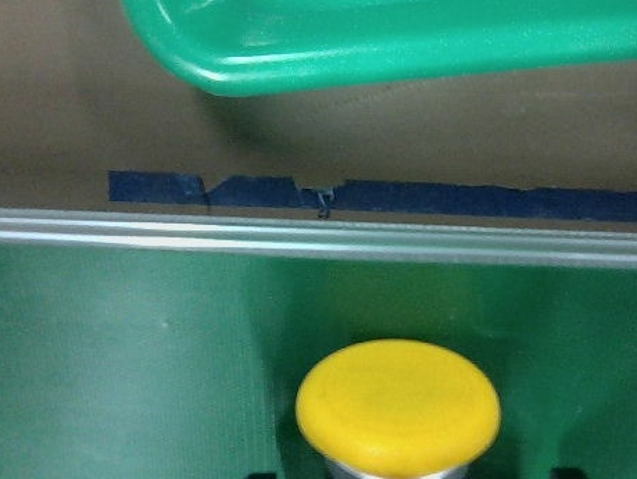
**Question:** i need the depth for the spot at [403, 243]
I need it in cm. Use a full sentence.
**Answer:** The range from the camera to the spot at [403, 243] is 13.9 centimetres.

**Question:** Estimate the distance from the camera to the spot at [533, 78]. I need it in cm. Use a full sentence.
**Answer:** In camera coordinates, the spot at [533, 78] has a depth of 18.9 centimetres.

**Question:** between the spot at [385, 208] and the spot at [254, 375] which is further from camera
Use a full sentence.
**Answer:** Of the spot at [385, 208] and the spot at [254, 375], the more remote from the camera is the spot at [385, 208].

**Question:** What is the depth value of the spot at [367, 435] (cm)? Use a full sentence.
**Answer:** The depth of the spot at [367, 435] is 11.8 centimetres.

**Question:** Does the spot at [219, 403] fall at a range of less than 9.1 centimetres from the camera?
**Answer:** no

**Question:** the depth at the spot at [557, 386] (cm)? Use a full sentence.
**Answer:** The distance between the lens and the spot at [557, 386] is 14.1 centimetres.

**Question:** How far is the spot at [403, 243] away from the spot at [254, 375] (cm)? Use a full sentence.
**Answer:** The distance from the spot at [403, 243] to the spot at [254, 375] is 4.6 centimetres.

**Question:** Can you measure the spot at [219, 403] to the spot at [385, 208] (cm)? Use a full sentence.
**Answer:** The spot at [219, 403] and the spot at [385, 208] are 8.3 centimetres apart.

